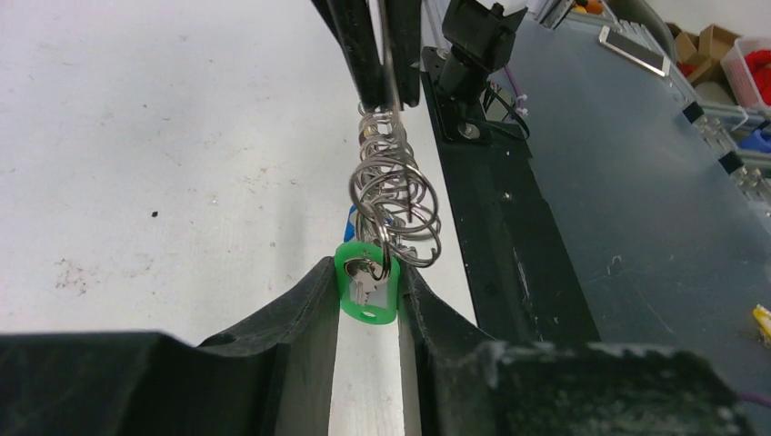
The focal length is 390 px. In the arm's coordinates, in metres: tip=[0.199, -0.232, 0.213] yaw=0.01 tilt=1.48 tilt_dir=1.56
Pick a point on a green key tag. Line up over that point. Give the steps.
Green key tag: pixel (375, 312)
Where the gripper would land: (369, 267)
Offset right in the picture ≈ 0.003 m
Offset up in the picture ≈ -0.019 m
Picture right, in the arm's axes = (cos(yaw), sin(yaw)) = (cos(0.01), sin(0.01)) = (1.000, 0.010)
Picture up, in the arm's axes = (-sin(yaw), cos(yaw)) = (-0.010, 1.000)
Move = offset right · picture right + offset up · picture up = 0.003 · (1.000, 0.010) + (-0.019) · (-0.010, 1.000) = (0.003, -0.019) m
Goal = tip + move = (0.199, -0.232) + (0.003, -0.019) = (0.202, -0.251) m
Distance to move = √(0.003² + (-0.019)²) = 0.019 m
Already lined up (within 0.02 m)? 0.019 < 0.02, so yes
